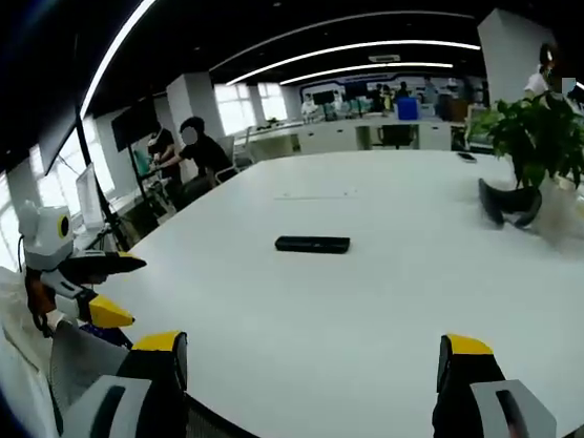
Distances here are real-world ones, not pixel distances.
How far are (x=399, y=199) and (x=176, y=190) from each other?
2.319 metres

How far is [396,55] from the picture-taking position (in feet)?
10.983

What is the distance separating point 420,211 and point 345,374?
1.314 ft

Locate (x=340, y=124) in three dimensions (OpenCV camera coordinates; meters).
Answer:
(0.549, -1.108, 2.370)

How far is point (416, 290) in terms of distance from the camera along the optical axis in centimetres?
27.4

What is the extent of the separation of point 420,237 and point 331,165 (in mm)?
620

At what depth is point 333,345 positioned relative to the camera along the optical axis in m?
0.238

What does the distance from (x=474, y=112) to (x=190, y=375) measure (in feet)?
8.836

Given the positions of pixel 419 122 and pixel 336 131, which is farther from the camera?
pixel 336 131

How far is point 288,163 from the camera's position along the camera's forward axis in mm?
1143

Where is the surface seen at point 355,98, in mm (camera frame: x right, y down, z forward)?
(1309, -2627, 4125)

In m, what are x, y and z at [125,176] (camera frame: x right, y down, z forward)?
(-2.523, -0.657, 2.609)

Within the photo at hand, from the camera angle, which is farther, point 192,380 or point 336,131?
point 336,131

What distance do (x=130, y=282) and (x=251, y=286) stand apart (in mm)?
389

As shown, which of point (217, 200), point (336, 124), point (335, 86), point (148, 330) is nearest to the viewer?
point (148, 330)

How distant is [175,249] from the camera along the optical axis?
1.879ft

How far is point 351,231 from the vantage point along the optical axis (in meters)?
0.451

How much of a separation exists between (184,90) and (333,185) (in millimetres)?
3686

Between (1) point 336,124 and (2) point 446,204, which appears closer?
(2) point 446,204

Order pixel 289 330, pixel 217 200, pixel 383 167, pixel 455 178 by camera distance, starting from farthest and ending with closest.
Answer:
pixel 217 200
pixel 383 167
pixel 455 178
pixel 289 330

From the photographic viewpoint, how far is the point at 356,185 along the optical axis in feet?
2.185

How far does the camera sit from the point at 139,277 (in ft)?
1.580

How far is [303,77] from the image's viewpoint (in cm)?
482.7
